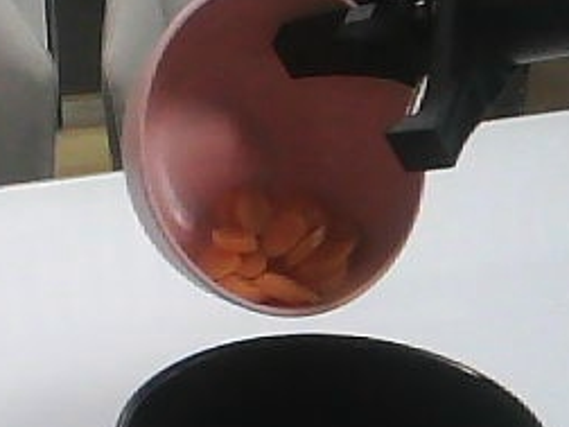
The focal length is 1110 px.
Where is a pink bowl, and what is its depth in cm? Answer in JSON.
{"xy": [220, 120], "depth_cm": 47.9}
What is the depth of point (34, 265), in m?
0.813
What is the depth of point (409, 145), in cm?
38.2
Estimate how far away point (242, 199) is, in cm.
48.3
